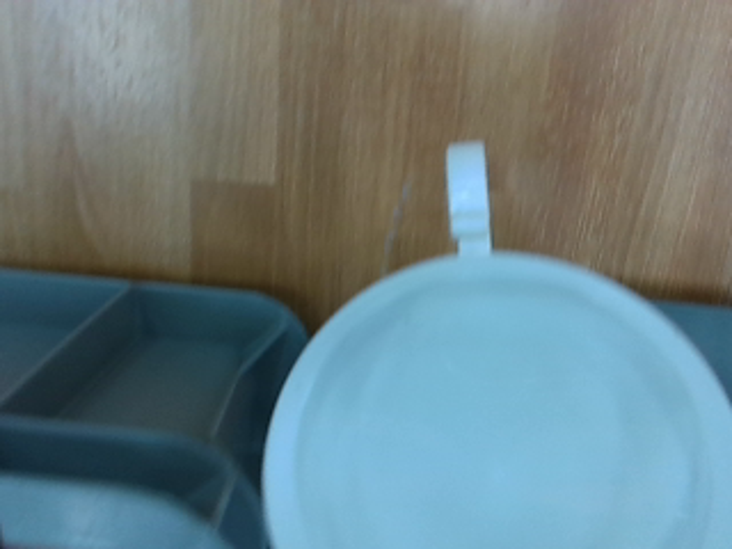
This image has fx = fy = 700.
Question: Find the depth of the spot at (540, 380).
Answer: around 11.1 cm

Question: the depth at the spot at (623, 378)?
Answer: around 10.7 cm

Question: Which of these two is further from the camera: the spot at (243, 42), the spot at (69, 355)?
Answer: the spot at (243, 42)

Question: Please determine whether the spot at (293, 236) is closer to the camera than the spot at (680, 504).
Answer: no

Question: At what distance from the camera does the spot at (191, 524) appear?
Answer: around 12.5 cm

